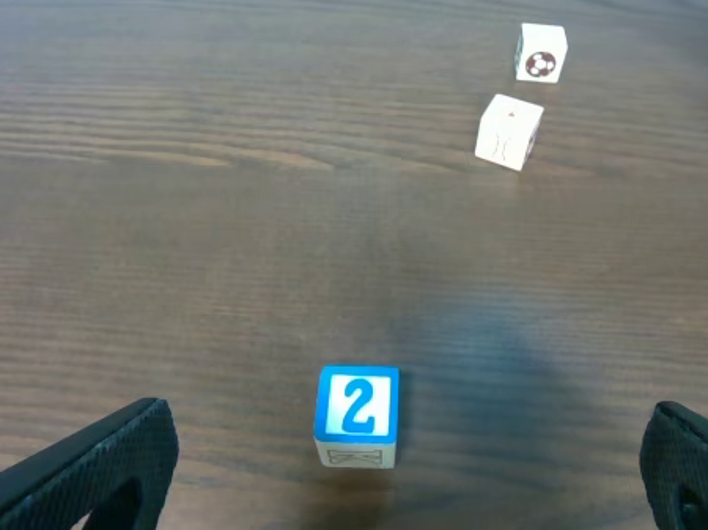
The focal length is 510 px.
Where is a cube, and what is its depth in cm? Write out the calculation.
Pixel: (512, 118)
Opposite edges: (497, 163), (516, 100)
Size in the image = sqrt((516 - 497)^2 + (163 - 100)^2) = 66 px
Physical size ≈ 3.9 cm
Distance = focal length * physical size / size in the image = 510 * 3.9 / 66 = 30.1 cm
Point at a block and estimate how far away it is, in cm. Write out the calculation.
Pixel: (357, 387)
Opposite edges: (354, 467), (357, 365)
Size in the image = sqrt((357 - 354)^2 + (467 - 365)^2) = 102 px
Physical size ≈ 3.9 cm
Distance = focal length * physical size / size in the image = 510 * 3.9 / 102 = 19.5 cm
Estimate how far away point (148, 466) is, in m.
0.09
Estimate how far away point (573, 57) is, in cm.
39.8
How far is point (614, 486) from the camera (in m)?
0.20
